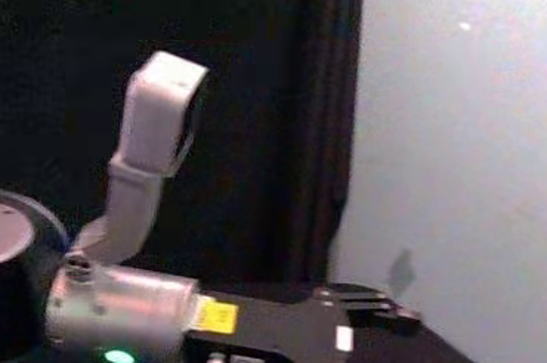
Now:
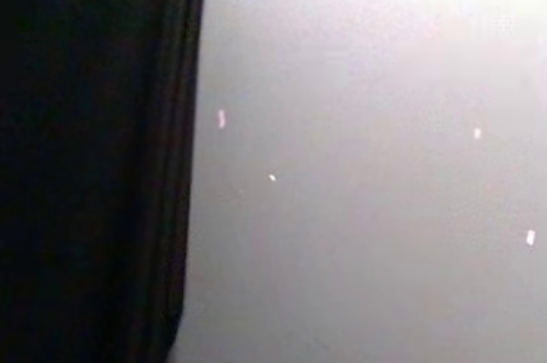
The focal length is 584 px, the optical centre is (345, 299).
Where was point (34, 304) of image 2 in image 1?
[202, 186]
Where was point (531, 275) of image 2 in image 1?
out of view
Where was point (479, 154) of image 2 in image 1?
out of view
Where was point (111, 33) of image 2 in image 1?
out of view
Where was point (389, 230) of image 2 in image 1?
out of view
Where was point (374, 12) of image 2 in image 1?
out of view
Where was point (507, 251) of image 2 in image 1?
out of view
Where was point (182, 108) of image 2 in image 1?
out of view
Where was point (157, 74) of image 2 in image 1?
out of view
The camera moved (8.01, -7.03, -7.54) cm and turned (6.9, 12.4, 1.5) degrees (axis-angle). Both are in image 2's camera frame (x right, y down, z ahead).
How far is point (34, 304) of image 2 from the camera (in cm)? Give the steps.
In image 1: (202, 186)
Lens distortion: small
With the camera's turn undone = (202, 186) rotated by (-6.9, -12.4, -1.5) degrees = (59, 257)
Disparity in y = 257 − 304 = -47 px
Pixels from centre = 257 − 299 = -42 px
Depth = (focal length × move down − pixels from centre × move ahead) ÷ disparity = (584 × (-7.03) − (-42) × (-7.54)) ÷ (-47) = (-4105.52 − 316.68) ÷ (-47) = -4422.2 ÷ (-47) = 94.1 cm
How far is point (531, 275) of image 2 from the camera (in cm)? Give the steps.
In image 1: out of view, so can't triangulate
Depth by eye ≈ 48.4 cm
